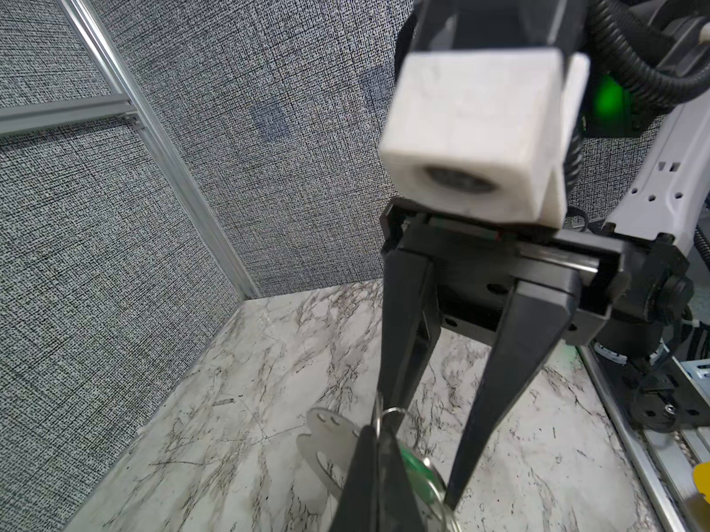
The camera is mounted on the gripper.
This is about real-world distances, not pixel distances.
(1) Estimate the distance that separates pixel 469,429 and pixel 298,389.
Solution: roughly 43.3 centimeters
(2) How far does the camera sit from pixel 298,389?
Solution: roughly 49.1 centimeters
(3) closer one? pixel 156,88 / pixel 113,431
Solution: pixel 113,431
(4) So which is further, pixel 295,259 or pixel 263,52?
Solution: pixel 295,259
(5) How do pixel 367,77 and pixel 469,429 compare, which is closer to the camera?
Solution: pixel 469,429
